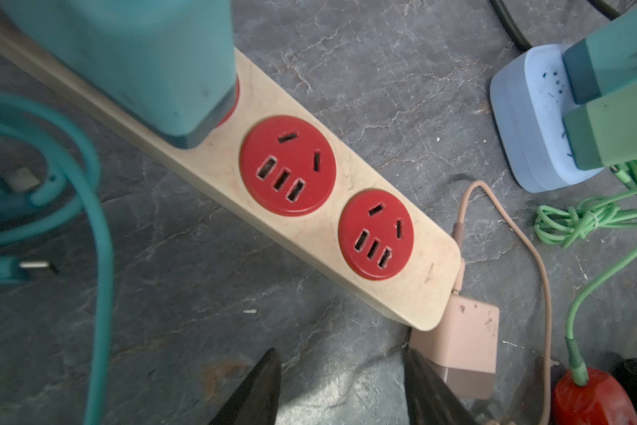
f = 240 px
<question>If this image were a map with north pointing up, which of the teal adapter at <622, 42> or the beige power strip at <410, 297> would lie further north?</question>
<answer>the teal adapter</answer>
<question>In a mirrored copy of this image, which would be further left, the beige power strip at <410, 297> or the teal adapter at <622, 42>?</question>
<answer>the teal adapter</answer>
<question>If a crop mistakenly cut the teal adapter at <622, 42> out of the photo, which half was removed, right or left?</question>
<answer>right</answer>
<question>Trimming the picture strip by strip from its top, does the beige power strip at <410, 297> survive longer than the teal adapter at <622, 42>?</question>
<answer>yes</answer>
